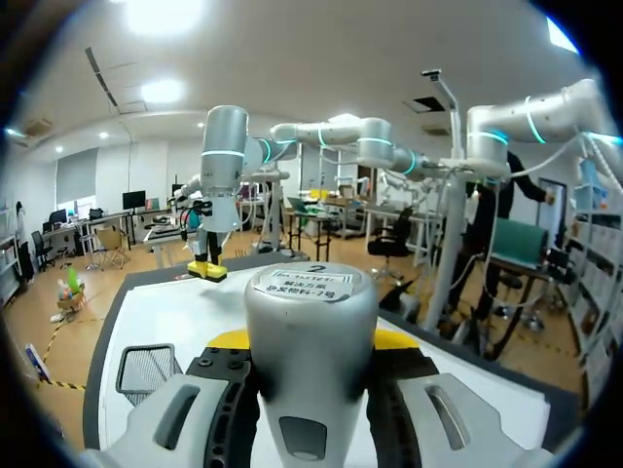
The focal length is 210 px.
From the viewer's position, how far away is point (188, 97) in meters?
2.255

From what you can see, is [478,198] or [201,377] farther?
[478,198]

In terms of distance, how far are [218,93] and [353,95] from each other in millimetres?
2147

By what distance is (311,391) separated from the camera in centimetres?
6.1

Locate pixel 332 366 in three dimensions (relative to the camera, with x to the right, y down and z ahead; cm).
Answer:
(0.5, 4.3, 6.1)

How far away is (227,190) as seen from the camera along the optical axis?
40.4 centimetres

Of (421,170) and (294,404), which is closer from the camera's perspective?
(294,404)

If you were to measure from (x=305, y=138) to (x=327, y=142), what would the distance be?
0.098 metres

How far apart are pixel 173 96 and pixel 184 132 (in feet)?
5.874

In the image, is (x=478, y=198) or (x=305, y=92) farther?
(x=305, y=92)

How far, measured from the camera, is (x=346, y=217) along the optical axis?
442.5 centimetres

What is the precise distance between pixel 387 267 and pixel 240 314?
7.472 ft

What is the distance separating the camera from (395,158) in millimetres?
696

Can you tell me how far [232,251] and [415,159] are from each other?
3.079 meters

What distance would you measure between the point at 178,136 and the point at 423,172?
514.8 cm

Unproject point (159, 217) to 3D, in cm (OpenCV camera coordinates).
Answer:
(-135.8, -20.3, 139.2)

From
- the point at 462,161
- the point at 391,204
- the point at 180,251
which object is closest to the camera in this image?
the point at 462,161

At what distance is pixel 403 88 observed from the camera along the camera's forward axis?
2136 mm

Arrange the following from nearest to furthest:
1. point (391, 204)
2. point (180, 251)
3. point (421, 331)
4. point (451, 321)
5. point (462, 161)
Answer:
1. point (421, 331)
2. point (462, 161)
3. point (451, 321)
4. point (180, 251)
5. point (391, 204)

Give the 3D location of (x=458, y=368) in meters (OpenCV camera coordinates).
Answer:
(0.250, 0.224, 0.249)

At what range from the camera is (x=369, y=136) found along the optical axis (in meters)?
0.625

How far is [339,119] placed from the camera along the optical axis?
3672mm

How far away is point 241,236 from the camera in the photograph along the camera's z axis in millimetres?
4178
